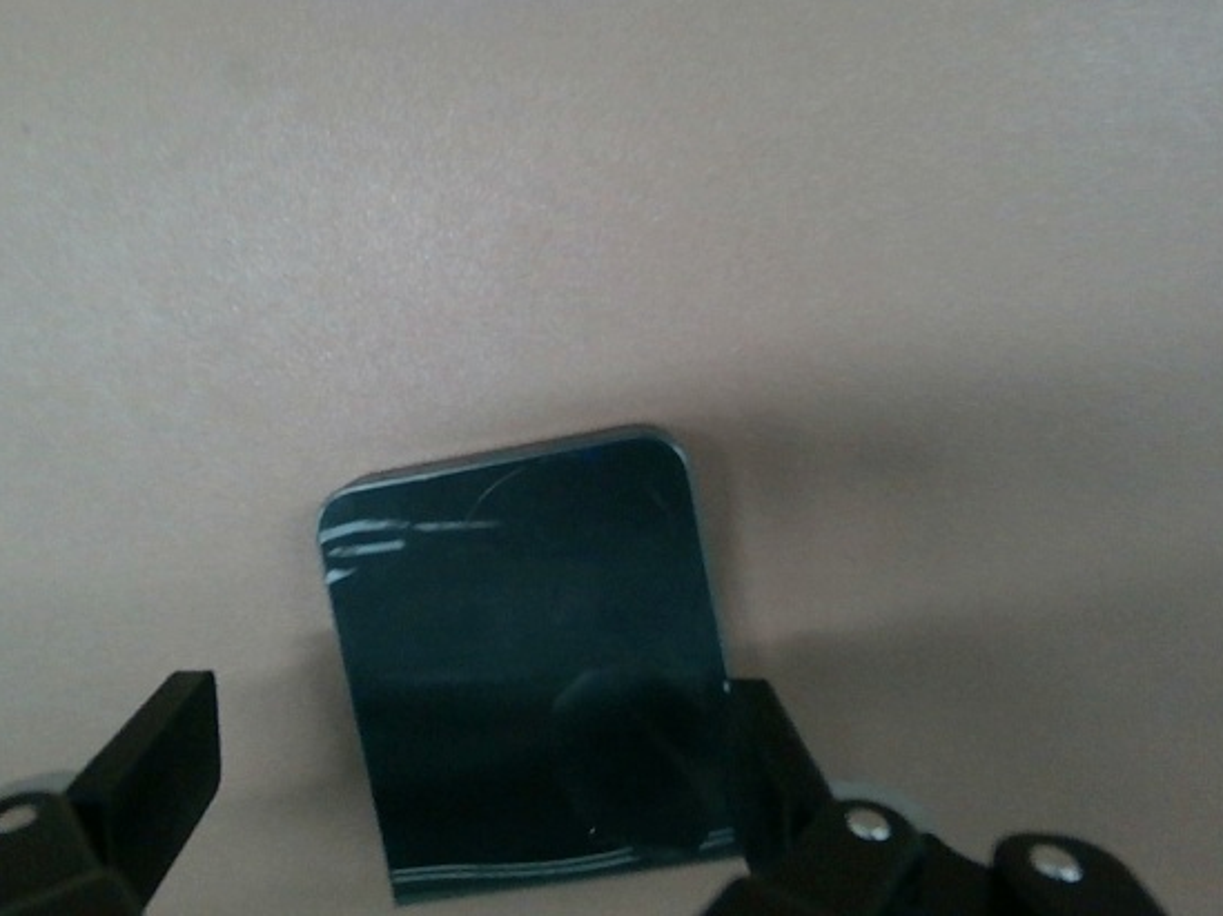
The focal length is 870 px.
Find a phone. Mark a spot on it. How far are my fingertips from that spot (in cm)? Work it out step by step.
Where the fingertips would meet: at (479, 698), depth ≈ 16.4 cm
Phone: at (526, 627), depth ≈ 16.2 cm
Ahead = object depth - fingertip depth = 16.2 - 16.4 = -0.2 cm
Right of the fingertips ≈ 0.9 cm
Down from the fingertips ≈ -1.4 cm
Total distance = sqrt(ahead^2 + right^2 + down^2) = sqrt((-0.2)^2 + 0.9^2 + (-1.4)^2) = 1.7 cm
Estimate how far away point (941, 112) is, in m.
0.167
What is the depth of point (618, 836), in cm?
16.1
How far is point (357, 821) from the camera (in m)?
0.180
